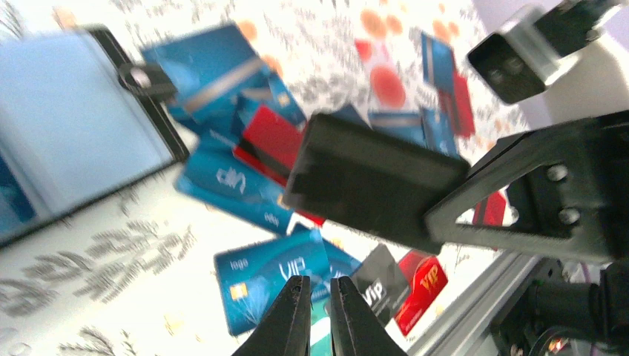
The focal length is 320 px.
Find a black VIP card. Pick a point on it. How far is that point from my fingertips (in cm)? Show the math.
Where the fingertips would meet: at (322, 293), depth ≈ 9.5 cm
Black VIP card: at (378, 278), depth ≈ 28.0 cm
Forward = object depth - fingertip depth = 28.0 - 9.5 = 18.5 cm
Right of the fingertips ≈ 5.3 cm
Down from the fingertips ≈ 5.4 cm
Straight-line distance = √(forward² + right² + down²) = √(18.5² + 5.3² + 5.4²) = 20.0 cm
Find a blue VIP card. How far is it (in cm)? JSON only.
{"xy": [256, 267], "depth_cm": 22.5}
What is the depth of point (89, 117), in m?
0.19
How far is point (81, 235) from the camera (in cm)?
17.8
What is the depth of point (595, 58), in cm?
15.1
